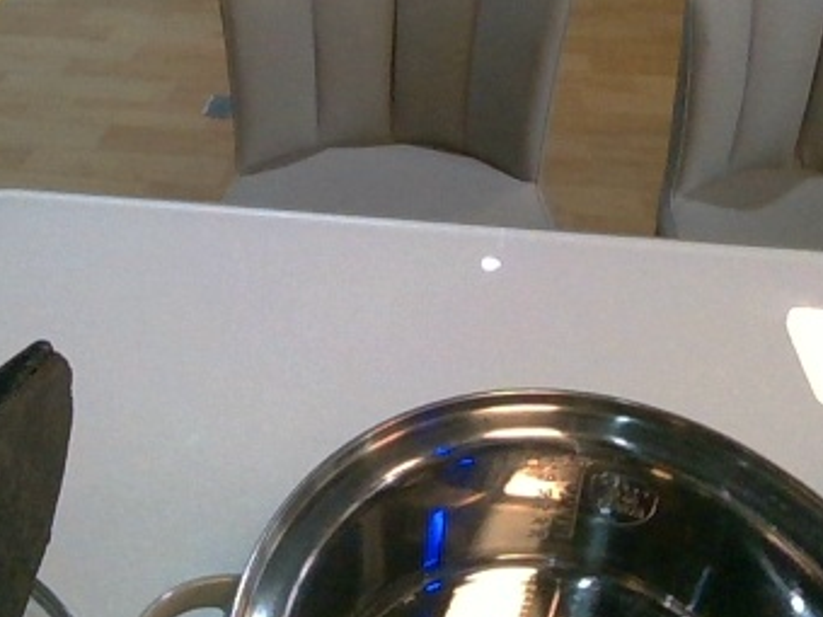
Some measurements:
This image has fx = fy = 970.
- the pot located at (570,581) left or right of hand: Right
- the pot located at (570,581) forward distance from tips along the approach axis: 0.194 meters
